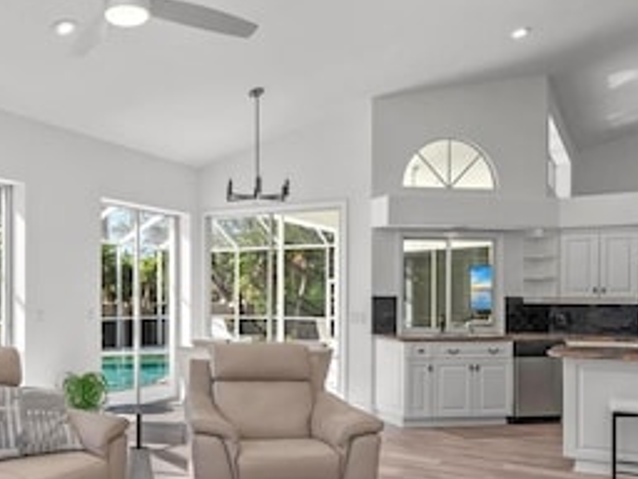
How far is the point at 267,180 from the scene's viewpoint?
327 inches

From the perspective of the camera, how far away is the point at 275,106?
7249 mm

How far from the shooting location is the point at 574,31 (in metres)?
6.80

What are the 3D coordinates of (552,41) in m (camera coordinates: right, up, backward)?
(1.94, 1.73, -6.95)

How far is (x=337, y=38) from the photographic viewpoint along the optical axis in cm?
591

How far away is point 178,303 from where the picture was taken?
845cm

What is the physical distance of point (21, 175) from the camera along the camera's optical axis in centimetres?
577

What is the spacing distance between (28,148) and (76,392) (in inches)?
92.7

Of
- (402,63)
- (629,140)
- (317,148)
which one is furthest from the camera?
(629,140)

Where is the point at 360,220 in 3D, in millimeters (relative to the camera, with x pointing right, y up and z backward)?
(364, 182, -7724)

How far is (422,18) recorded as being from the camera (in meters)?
5.89

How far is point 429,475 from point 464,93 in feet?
13.9

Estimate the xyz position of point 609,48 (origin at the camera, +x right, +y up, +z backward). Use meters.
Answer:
(2.57, 1.75, -7.45)

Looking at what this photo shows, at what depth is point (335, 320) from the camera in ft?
26.1

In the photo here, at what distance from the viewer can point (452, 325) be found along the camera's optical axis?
780 cm

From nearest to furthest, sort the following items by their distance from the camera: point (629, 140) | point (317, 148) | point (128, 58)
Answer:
point (128, 58) < point (317, 148) < point (629, 140)

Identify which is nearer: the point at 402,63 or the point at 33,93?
the point at 33,93

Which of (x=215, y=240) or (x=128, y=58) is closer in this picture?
(x=128, y=58)

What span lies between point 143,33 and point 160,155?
2.94m

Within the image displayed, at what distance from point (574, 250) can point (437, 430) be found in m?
2.58

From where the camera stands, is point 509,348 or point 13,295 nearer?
point 13,295

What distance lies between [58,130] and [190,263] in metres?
2.74

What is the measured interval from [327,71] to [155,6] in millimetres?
4103
